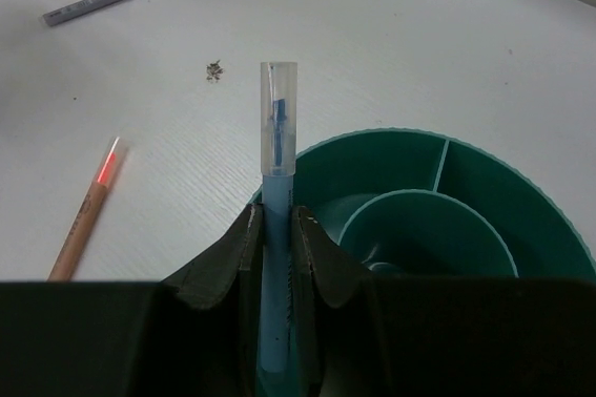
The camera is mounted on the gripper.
Prompt: Along the approach direction, how far is the light blue pen at 278,169 past the fingertips?
Response: 6 millimeters

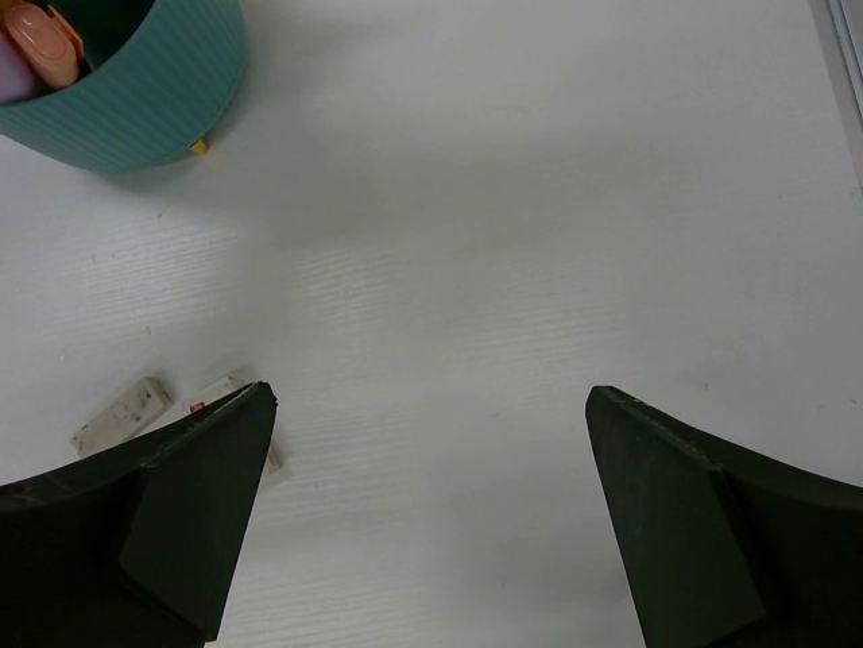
Prompt: Along the approach direction, how far is the orange highlighter at 41,34 past the fingertips?
Response: 124 millimeters

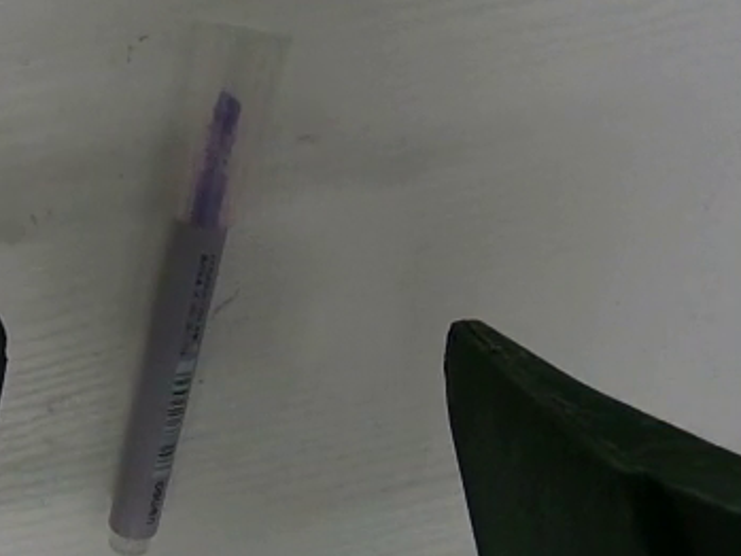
Prompt: Along the approach direction, how far is the purple pen at 175,353 past the fingertips?
Response: 10 millimeters

